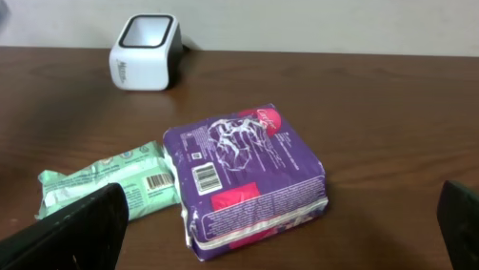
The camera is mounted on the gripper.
What forward advance puts the fingertips level with the purple pack at x=249, y=176?
12.2 centimeters
What forward advance puts the fingertips level with the green packet at x=138, y=168?
16.0 centimeters
I need to center on the purple pack at x=249, y=176. Shift left or right?
left
Does the end effector need a leftward or rightward shift to align with the green packet at x=138, y=168?
left
